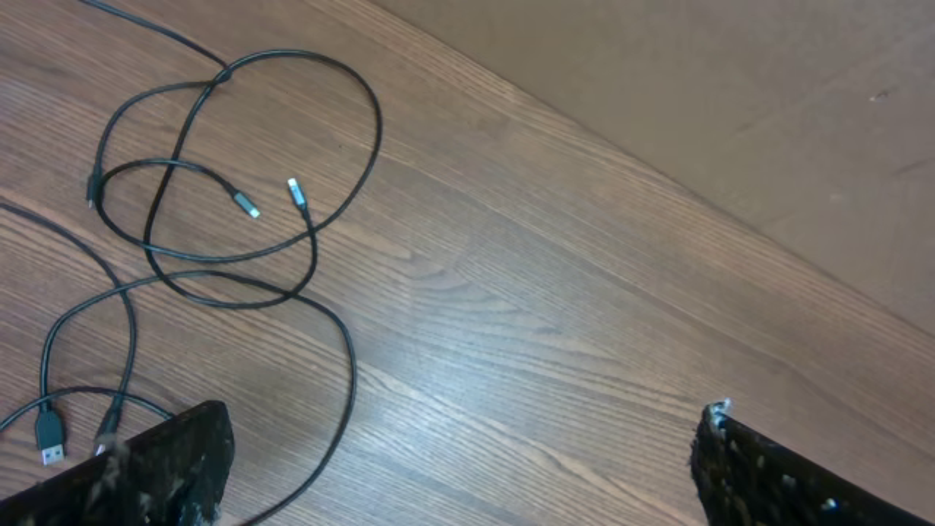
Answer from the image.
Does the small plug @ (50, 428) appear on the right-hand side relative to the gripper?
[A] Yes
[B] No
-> [B] No
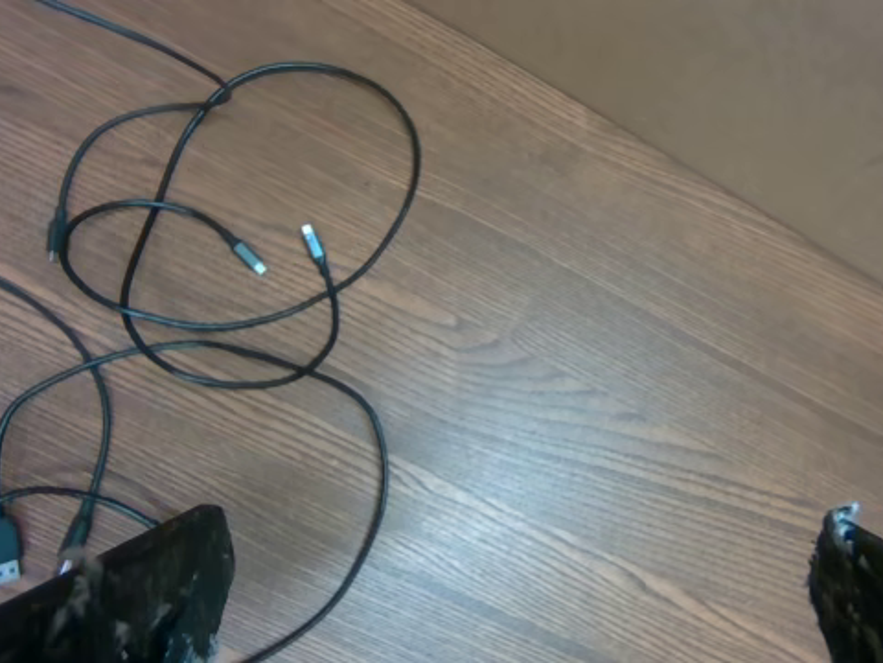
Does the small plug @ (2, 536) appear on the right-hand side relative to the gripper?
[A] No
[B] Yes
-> [A] No
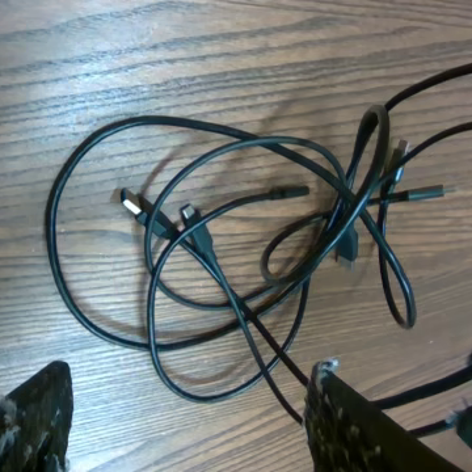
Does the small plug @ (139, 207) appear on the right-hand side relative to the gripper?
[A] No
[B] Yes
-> [A] No
